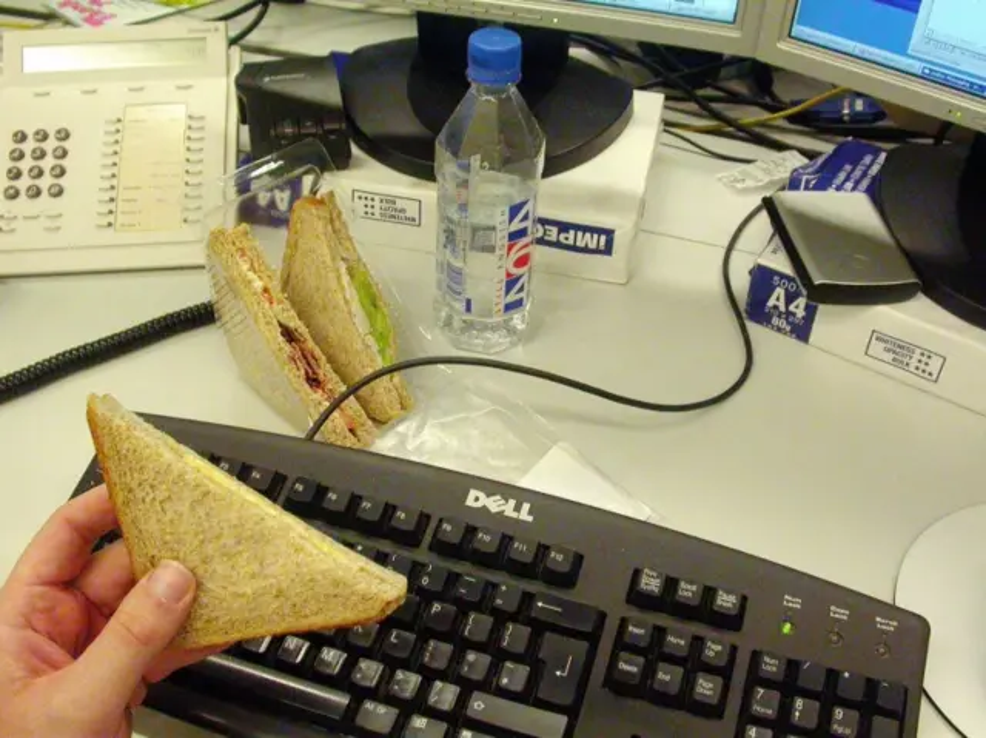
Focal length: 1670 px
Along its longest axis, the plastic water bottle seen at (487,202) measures 218 mm.
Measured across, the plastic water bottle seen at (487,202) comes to 67 mm.
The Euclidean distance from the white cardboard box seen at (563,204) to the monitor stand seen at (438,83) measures 156 mm.
